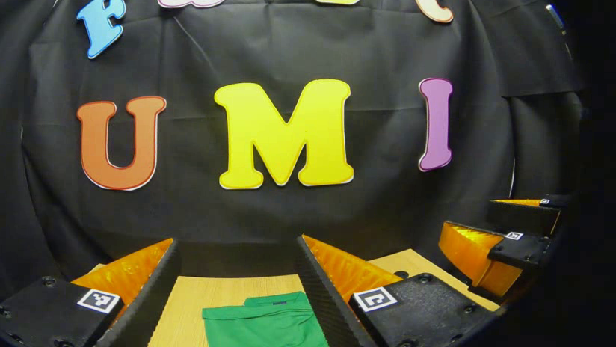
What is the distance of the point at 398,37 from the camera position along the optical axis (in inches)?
14.09

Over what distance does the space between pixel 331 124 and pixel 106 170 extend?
387 millimetres

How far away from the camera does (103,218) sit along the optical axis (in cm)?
30.7

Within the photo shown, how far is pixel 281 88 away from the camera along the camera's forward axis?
0.334 m

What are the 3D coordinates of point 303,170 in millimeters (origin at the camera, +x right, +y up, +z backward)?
(-6, 6, -371)

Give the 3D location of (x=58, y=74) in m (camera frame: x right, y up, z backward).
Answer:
(-0.451, 0.197, -0.219)

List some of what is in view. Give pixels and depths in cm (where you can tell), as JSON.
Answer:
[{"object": "black cloth wall", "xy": [253, 40], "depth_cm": 30.8}, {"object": "green shirt", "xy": [266, 332]}]

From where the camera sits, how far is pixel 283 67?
1.075ft

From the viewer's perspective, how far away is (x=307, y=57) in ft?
1.091

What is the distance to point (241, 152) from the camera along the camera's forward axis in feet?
1.119

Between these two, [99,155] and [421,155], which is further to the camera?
[421,155]

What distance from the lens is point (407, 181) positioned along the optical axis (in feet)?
1.409

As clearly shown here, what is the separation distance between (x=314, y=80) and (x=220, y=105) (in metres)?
0.151

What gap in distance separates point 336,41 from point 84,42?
1.569ft

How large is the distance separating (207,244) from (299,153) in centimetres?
23.1

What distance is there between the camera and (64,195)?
0.890ft
